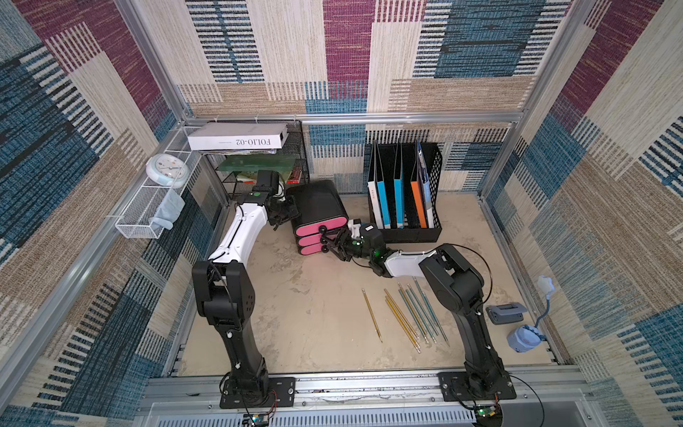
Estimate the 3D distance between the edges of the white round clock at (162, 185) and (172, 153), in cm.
10.0
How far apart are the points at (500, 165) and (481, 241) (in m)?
0.330
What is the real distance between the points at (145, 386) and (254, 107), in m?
0.912
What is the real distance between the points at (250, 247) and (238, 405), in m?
0.473
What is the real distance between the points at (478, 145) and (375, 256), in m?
0.657
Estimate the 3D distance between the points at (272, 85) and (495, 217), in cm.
104.7
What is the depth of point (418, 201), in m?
0.918
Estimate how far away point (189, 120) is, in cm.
93.1
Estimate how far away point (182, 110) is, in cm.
91.5
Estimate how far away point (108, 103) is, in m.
0.656
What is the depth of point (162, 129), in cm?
85.9
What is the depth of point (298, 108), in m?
0.944
